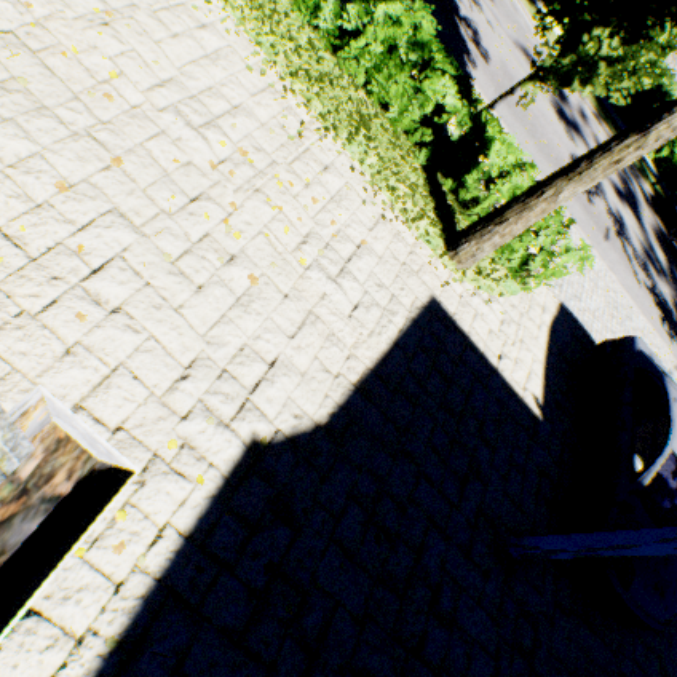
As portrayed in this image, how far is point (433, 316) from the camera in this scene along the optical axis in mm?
7847

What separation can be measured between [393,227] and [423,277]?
36.2 inches

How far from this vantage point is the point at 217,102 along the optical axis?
21.0ft

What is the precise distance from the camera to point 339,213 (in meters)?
7.22

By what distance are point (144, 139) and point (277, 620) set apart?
16.4 feet

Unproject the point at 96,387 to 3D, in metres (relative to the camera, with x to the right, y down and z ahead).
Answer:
(-2.05, 0.39, 4.40)

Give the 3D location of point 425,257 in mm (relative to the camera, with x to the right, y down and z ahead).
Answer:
(1429, -1348, 8249)

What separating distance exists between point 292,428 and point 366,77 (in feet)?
21.0

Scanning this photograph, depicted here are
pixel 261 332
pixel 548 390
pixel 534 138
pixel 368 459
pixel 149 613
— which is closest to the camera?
pixel 149 613

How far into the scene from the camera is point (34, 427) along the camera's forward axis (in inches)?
43.9

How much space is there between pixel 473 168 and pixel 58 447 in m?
8.90

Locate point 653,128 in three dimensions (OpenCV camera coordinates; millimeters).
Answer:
(4184, -2800, 6524)

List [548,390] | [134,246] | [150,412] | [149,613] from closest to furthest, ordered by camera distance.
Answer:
[149,613]
[150,412]
[134,246]
[548,390]

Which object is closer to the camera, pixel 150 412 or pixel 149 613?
pixel 149 613

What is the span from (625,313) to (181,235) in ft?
39.4

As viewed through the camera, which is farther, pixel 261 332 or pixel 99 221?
pixel 261 332

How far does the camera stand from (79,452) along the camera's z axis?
1182 mm

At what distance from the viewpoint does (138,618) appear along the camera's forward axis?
13.5 ft

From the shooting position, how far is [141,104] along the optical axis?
5.61 meters

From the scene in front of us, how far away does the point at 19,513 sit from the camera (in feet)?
3.55

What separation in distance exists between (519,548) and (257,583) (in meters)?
3.80

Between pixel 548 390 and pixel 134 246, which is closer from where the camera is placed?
pixel 134 246

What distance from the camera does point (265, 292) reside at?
232 inches
